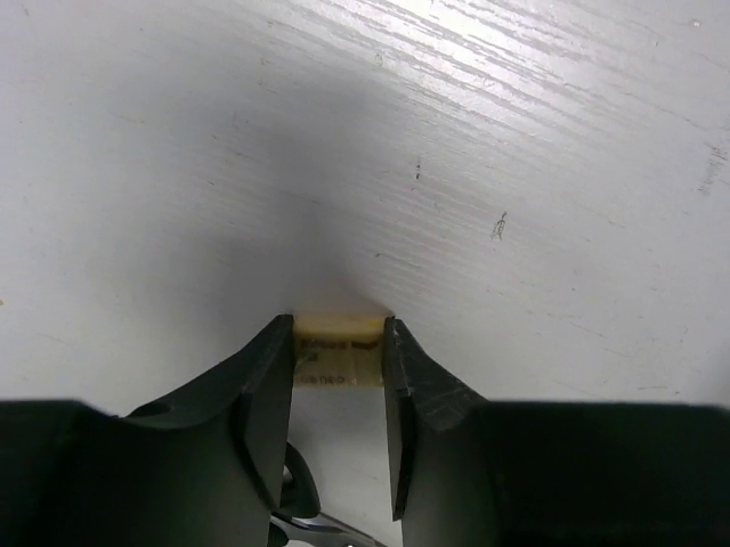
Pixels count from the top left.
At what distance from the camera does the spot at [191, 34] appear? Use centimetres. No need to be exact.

12

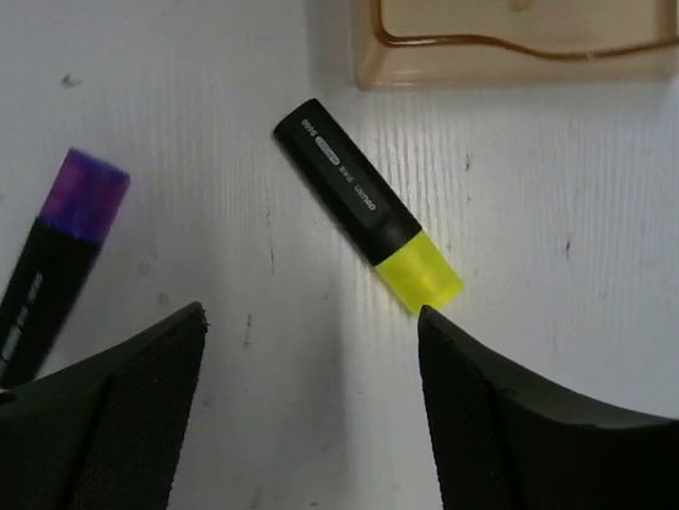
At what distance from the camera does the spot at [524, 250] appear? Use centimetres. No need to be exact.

23

